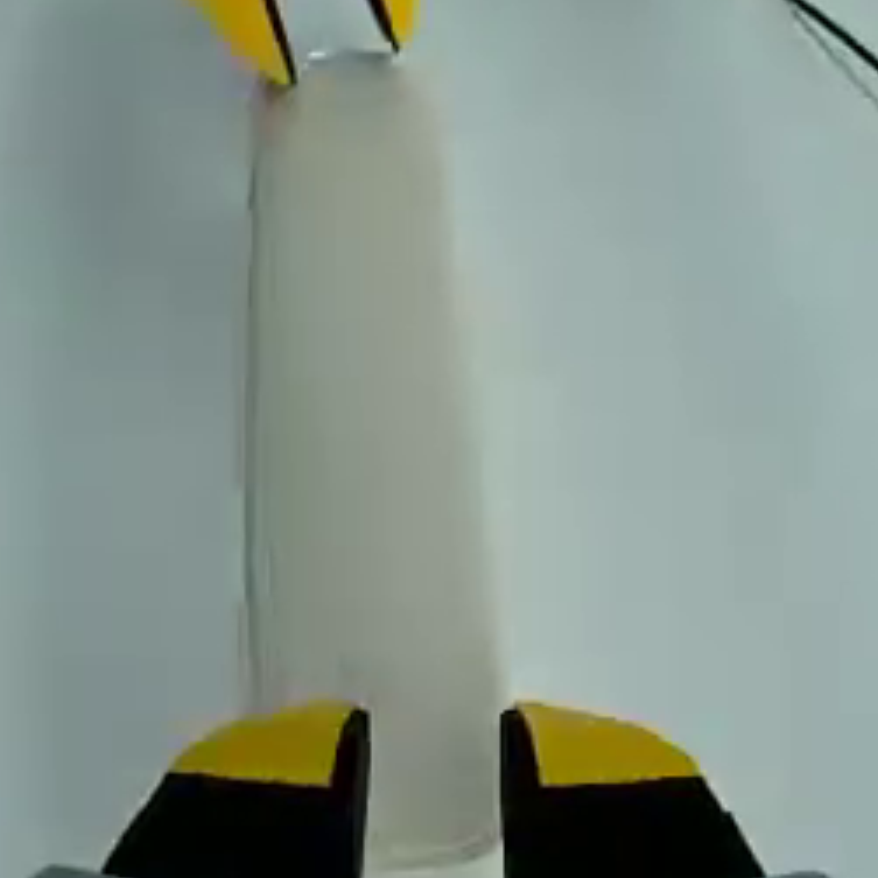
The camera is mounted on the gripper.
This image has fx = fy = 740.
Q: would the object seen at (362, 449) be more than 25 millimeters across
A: Yes
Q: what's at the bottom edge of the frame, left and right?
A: Those are two black gripper fingers with yellow tips.
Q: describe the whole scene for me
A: A pale, long object with rounded corners lies on a plain light surface, running from the bottom of the view up toward the top. Yellow and black gripper fingers sit on either side of its near end, and another pair of yellow and black tips is at the far end. A thin dark line, maybe a cable, crosses the top right corner.
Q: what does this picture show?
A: A long, pale, translucent-looking object lies on a whitish surface, with black and yellow gripper fingers at its near end and similar yellow and black tips at its far end.
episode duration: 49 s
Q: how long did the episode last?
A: The episode lasted 49 s.
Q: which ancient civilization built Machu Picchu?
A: The Inca
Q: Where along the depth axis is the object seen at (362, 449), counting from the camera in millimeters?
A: 165
